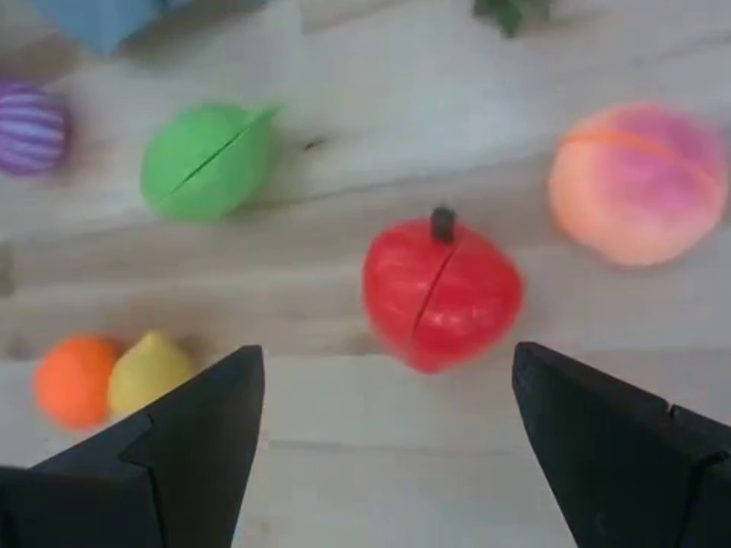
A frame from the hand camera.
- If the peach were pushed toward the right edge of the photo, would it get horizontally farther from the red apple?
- yes
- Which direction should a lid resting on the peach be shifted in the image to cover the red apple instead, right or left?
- left
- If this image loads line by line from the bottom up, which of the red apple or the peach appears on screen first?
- the red apple
